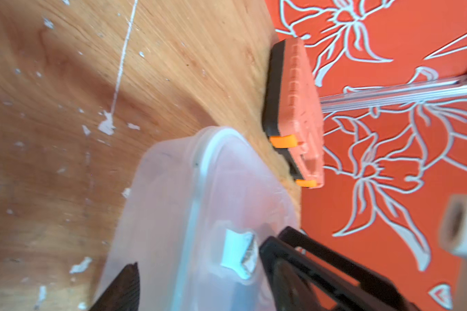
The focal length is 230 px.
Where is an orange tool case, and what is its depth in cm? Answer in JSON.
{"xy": [293, 118], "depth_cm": 35.0}
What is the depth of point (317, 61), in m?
0.596
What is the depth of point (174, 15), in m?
0.208
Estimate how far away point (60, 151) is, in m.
0.121
